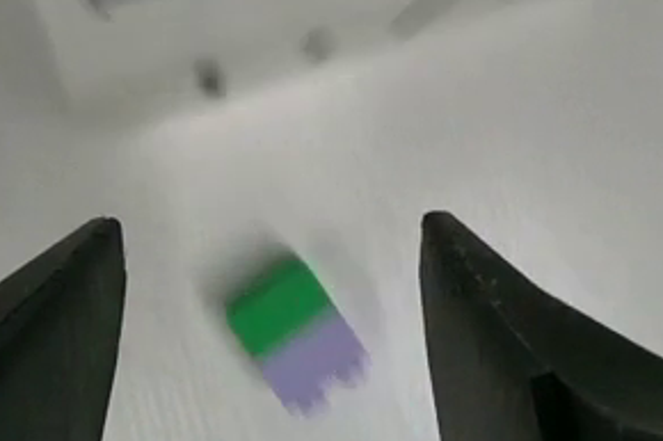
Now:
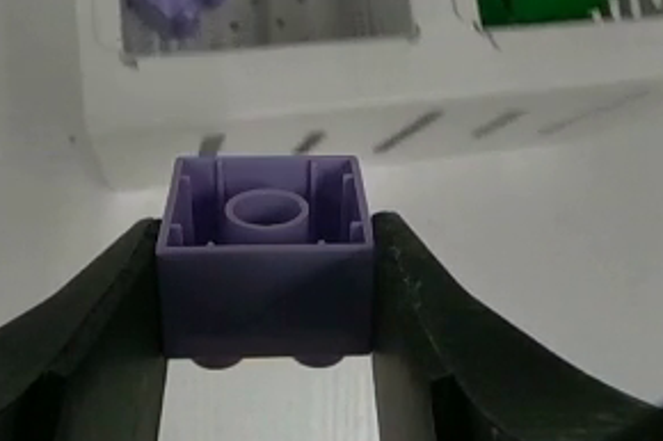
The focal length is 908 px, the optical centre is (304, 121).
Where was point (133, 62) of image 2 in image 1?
[102, 13]
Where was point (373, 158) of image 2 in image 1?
[394, 42]
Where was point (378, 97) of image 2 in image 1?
out of view
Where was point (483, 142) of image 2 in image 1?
[509, 0]
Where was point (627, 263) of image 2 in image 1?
out of view
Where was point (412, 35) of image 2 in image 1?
out of view
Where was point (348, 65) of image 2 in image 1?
out of view
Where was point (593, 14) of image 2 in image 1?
out of view
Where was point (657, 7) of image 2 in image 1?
out of view
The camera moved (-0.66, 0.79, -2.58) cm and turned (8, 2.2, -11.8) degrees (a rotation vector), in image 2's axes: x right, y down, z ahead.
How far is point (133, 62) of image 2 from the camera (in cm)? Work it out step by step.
Same point in image 1: (102, 13)
Lens distortion: small
Without the rotation = (102, 13) rotated by (-8, -2.2, 11.8) degrees = (81, 97)
Parallax in x = 81 - 133 = -52 px
Pixels from centre = 81 - 304 = -223 px
Depth = (focal length * move right - pixels from centre * move ahead) / parallax = (908 * (-0.66) - (-223) * (-2.58)) / (-52) = (-599.28 - 575.34) / (-52) = -1174.62 / (-52) = 22.6 cm
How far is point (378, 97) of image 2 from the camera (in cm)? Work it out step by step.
Same point in image 1: out of view, so can't triangulate
Estimated depth: about 23.0 cm
